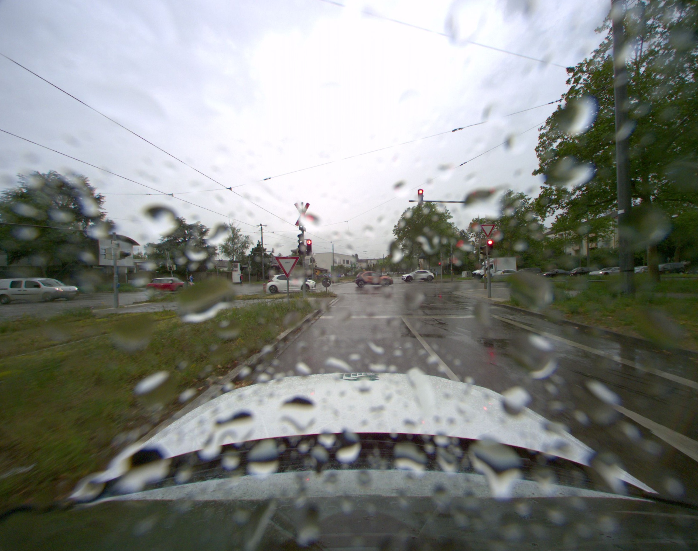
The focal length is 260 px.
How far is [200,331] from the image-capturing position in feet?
19.5

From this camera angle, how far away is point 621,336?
5.72 meters

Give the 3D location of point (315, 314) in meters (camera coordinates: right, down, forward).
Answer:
(-1.16, 1.33, 9.10)

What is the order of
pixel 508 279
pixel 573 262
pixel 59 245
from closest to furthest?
pixel 508 279
pixel 59 245
pixel 573 262

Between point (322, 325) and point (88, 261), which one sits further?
point (88, 261)

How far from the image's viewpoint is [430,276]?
123ft

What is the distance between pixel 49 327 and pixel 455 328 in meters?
12.2

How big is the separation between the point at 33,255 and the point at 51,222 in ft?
22.4

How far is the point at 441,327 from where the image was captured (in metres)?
7.13

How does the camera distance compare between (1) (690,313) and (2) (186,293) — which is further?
(2) (186,293)

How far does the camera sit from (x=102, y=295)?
28.9 meters

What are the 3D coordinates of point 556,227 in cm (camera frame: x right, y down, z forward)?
(3444, -786, 4272)

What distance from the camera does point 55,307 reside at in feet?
30.3

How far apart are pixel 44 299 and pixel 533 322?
2980 centimetres

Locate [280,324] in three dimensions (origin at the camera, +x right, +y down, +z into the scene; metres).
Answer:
(-1.86, 1.32, 7.15)

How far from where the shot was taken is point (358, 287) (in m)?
25.2

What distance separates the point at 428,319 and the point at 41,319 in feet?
43.5

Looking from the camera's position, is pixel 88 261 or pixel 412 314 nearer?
pixel 412 314

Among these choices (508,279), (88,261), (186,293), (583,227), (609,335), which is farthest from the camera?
(88,261)

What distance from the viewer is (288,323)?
7158mm

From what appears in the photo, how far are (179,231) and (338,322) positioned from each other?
77.7 meters

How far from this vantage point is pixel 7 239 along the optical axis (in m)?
33.0

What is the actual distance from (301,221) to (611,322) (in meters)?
12.5
